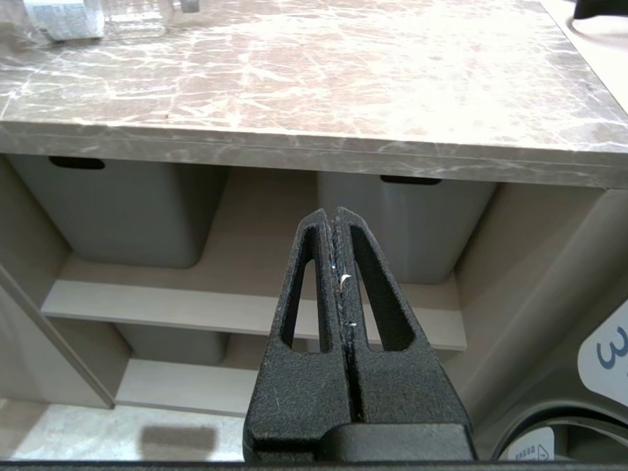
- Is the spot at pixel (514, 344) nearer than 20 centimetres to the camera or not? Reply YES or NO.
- NO.
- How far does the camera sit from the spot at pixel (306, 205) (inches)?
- 33.2 inches.
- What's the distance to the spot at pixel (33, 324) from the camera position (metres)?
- 0.668 metres.
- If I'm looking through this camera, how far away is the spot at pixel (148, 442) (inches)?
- 36.6 inches.
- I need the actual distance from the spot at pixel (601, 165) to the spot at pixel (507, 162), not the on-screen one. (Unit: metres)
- 0.073 metres.
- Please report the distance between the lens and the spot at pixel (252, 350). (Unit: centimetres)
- 105.1 centimetres.
